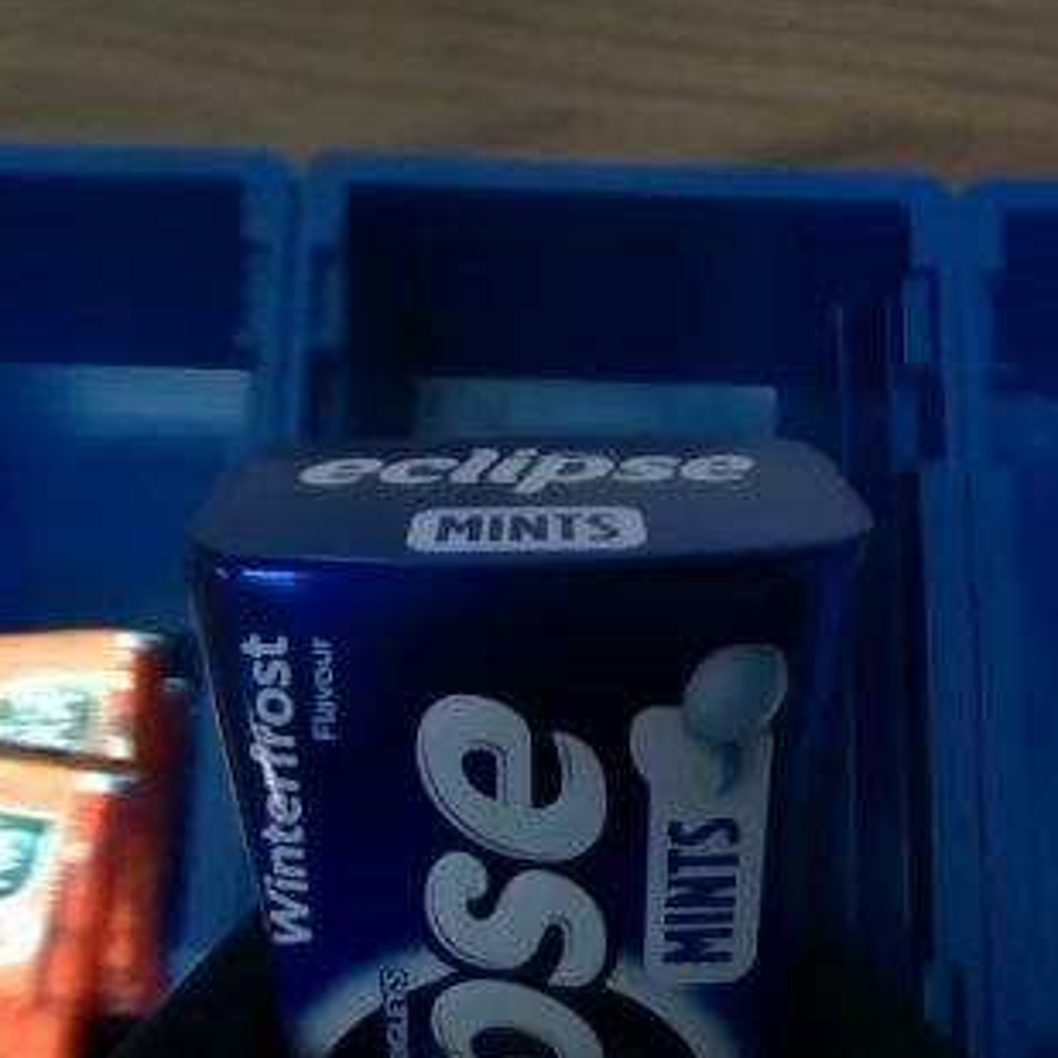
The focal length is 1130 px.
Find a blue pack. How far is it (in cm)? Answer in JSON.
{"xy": [525, 624], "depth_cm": 5.6}
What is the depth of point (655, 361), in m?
0.232
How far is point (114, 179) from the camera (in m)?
0.170
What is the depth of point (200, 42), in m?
0.265
